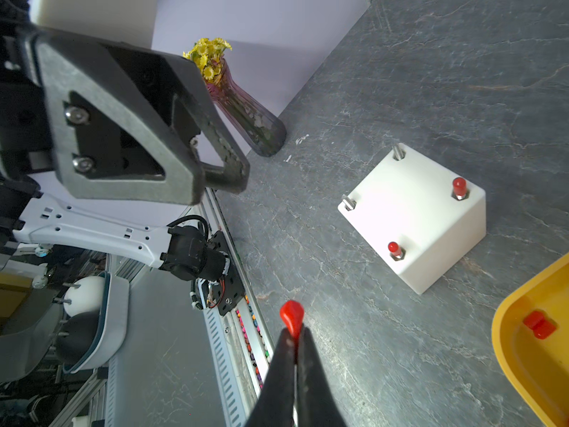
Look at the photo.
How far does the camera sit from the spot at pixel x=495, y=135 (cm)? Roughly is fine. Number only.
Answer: 32
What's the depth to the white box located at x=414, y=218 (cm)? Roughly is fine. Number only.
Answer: 24
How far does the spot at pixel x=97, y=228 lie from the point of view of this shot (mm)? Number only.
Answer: 397
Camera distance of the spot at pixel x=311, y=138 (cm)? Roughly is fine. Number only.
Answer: 56
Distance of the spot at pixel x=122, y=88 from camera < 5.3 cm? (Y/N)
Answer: N.
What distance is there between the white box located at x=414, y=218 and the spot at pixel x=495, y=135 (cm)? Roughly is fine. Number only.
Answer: 21
